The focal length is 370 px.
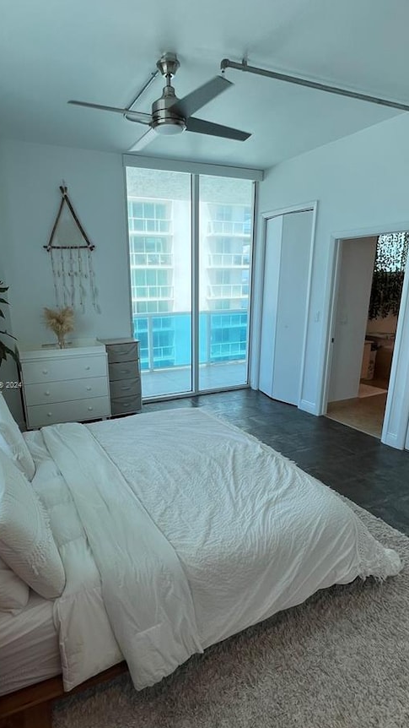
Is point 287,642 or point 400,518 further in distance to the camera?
point 400,518

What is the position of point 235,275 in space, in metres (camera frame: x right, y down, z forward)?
(0.42, -1.21, 5.38)

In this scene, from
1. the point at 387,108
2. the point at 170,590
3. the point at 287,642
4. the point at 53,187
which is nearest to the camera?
the point at 170,590

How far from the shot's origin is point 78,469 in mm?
2110

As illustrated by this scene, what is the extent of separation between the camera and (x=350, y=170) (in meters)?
3.92

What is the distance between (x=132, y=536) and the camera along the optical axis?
5.10 feet

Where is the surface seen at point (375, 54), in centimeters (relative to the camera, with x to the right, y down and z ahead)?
(104, -188, 249)

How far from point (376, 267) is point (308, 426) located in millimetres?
3231

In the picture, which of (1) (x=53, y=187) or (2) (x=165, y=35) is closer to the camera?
(2) (x=165, y=35)

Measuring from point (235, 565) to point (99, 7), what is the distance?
2733mm

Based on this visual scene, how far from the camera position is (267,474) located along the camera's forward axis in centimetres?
215

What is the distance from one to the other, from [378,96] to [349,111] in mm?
266

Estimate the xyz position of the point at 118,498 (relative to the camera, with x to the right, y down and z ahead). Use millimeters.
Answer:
(-439, 687, 1834)

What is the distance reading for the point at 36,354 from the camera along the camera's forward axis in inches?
144

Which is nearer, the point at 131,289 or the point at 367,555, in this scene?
the point at 367,555

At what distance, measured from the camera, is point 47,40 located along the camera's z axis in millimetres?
2200

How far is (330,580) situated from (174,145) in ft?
13.3

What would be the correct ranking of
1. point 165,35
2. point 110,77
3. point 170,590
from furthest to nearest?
point 110,77
point 165,35
point 170,590

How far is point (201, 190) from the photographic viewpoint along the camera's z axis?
4886 mm

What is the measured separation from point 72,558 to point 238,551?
69 centimetres

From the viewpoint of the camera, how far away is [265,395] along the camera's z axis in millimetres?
5347

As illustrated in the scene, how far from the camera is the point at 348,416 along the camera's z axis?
452 centimetres

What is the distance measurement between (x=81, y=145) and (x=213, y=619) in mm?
4349
